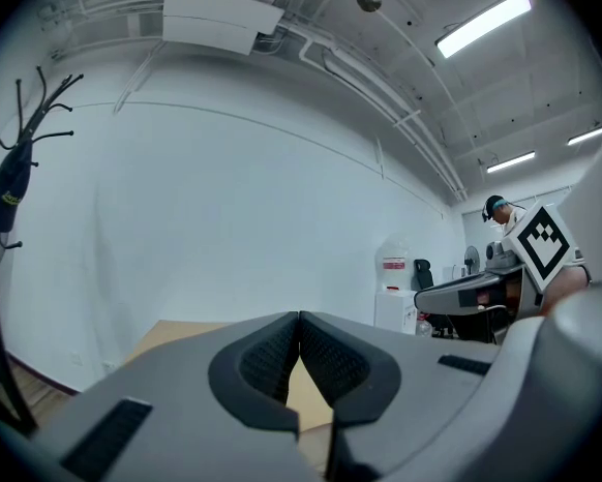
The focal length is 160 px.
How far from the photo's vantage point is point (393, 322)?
51.78 inches

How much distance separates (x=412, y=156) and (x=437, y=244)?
1987 mm

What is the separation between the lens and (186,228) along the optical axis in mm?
841

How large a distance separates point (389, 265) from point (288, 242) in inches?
43.11

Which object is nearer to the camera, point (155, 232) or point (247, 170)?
point (155, 232)

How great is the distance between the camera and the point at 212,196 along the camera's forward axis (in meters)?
0.942

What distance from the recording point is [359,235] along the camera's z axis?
153.8 centimetres

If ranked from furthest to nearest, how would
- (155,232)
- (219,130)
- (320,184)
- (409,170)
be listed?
(409,170) > (320,184) > (219,130) > (155,232)

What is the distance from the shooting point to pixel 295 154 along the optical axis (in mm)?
1314

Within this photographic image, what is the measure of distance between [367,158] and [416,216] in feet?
4.532

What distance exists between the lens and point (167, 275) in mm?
750

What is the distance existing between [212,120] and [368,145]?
2.022 metres

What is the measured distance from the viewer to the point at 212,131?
3.225 feet

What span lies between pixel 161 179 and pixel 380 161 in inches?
100.24

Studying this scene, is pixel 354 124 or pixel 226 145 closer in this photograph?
pixel 226 145

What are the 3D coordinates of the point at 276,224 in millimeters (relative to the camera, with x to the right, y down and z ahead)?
(-179, -118, 1136)

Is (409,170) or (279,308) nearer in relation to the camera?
(279,308)

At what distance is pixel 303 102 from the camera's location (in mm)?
1501

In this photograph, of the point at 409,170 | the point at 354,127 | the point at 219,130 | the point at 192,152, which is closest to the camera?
the point at 192,152

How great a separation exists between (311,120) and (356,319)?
2.167 meters

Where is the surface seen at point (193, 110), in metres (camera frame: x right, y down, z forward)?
(-0.899, -1.093, 0.915)

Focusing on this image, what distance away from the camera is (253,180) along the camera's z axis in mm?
1098

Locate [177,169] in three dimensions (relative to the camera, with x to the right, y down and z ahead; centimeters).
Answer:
(-84.2, -48.5, 84.1)
